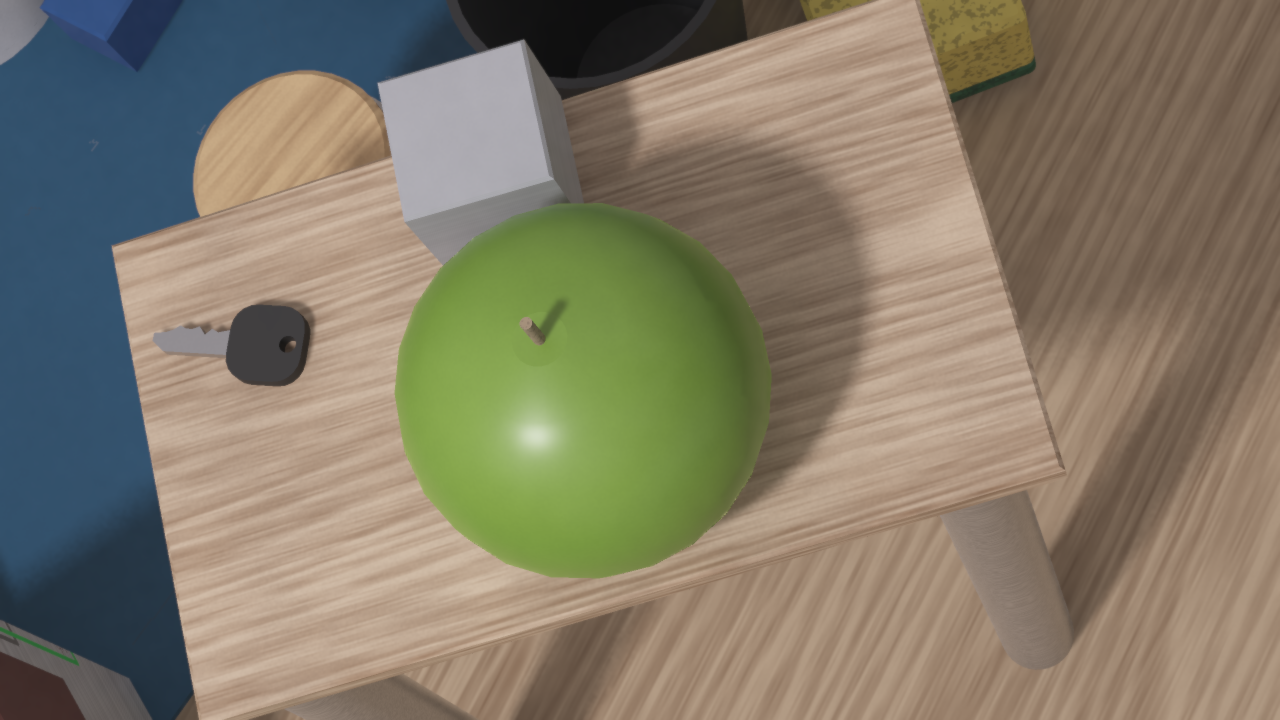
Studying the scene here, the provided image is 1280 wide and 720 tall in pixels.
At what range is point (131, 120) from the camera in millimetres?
867

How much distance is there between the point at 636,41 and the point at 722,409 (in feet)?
1.071

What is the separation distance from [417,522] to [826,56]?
0.454 feet

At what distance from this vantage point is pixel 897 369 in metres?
0.573

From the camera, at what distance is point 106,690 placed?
77.8 centimetres

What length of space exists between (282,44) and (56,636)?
0.664 feet

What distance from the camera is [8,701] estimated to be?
68.8cm

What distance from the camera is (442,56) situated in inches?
33.42

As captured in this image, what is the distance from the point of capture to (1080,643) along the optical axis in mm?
752

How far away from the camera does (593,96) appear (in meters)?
0.608

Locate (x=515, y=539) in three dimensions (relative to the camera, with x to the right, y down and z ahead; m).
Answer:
(-0.025, 0.036, 0.528)

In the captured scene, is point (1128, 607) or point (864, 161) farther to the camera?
point (1128, 607)

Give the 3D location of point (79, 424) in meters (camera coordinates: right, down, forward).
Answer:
(-0.176, 0.020, 0.839)

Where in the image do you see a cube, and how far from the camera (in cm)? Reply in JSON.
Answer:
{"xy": [477, 145], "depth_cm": 57.3}

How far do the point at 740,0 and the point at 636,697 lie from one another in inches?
8.02

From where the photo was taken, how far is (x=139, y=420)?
835mm

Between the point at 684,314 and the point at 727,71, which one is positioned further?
the point at 727,71

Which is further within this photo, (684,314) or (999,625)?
(999,625)
